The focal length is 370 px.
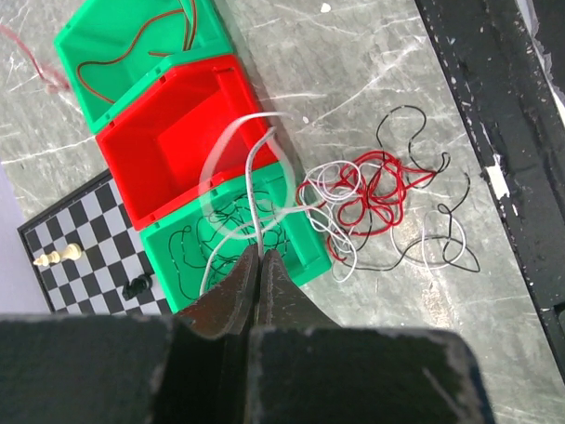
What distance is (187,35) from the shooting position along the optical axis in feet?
1.376

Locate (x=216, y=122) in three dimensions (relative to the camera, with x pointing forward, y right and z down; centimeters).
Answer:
(42.6, -7.8, -10.5)

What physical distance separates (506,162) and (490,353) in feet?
0.591

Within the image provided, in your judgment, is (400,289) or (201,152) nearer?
(400,289)

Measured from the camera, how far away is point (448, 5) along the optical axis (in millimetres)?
304

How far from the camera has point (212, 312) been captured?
0.082 meters

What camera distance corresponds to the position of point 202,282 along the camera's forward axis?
17.39 inches

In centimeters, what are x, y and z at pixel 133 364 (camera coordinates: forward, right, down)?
(3.2, -1.3, 1.3)

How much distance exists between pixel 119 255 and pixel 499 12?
20.37 inches

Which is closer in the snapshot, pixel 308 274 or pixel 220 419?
pixel 220 419

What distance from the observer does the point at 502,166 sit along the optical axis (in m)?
0.310

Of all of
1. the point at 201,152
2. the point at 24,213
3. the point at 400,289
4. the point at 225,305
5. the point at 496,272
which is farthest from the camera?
the point at 24,213

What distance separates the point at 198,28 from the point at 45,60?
0.333 metres

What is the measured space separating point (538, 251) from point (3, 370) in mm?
370

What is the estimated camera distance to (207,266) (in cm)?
45.1

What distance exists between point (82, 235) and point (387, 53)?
1.609 feet

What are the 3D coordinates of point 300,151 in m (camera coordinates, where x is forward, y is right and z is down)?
(0.389, 0.019, -0.065)

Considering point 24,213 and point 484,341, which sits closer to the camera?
point 484,341

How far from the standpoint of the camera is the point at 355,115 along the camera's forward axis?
0.356 meters

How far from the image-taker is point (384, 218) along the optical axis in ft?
1.173

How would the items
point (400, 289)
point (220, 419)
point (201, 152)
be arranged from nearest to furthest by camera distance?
point (220, 419) < point (400, 289) < point (201, 152)

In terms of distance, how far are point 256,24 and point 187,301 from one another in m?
0.314

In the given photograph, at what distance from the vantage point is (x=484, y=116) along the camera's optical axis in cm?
30.8
